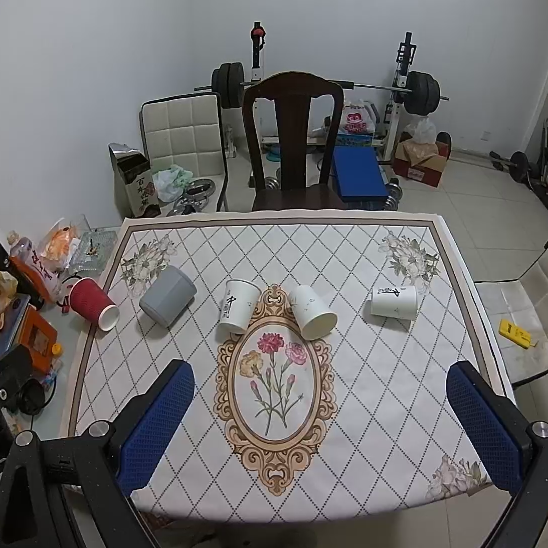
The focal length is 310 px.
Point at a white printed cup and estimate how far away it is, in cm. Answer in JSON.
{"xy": [315, 318], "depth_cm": 53.2}
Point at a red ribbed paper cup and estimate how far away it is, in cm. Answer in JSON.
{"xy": [89, 302], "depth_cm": 51.0}
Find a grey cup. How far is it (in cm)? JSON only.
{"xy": [167, 297], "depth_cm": 53.8}
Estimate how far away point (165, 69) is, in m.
1.320
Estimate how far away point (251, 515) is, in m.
0.368
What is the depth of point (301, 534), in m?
0.817
